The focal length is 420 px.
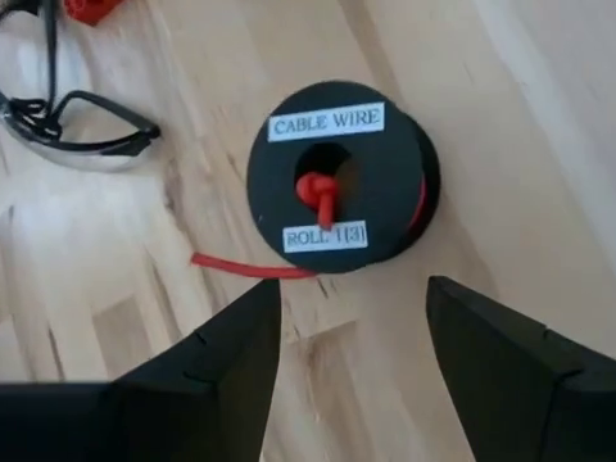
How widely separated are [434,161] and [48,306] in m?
0.267

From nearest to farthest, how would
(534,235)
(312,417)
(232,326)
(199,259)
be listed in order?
1. (232,326)
2. (534,235)
3. (312,417)
4. (199,259)

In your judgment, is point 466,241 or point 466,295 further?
point 466,241

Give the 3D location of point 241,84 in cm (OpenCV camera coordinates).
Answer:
(-3.2, -7.1, 20.0)

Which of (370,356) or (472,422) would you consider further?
(370,356)

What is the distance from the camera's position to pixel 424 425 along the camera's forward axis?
162 millimetres

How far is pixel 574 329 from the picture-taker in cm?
13.7

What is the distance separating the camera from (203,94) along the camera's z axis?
21.2 cm

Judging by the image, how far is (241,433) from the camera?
0.227 ft

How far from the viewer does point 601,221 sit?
0.435 feet

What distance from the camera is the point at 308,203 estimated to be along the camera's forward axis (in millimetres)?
144

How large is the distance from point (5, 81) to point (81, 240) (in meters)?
0.140

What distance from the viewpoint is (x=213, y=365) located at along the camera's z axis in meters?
0.062

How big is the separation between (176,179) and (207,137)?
3.0 cm

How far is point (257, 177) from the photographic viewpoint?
15.3cm

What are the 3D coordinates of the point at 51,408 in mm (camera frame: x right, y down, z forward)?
(-21, 15, 34)

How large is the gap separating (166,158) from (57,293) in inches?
5.14
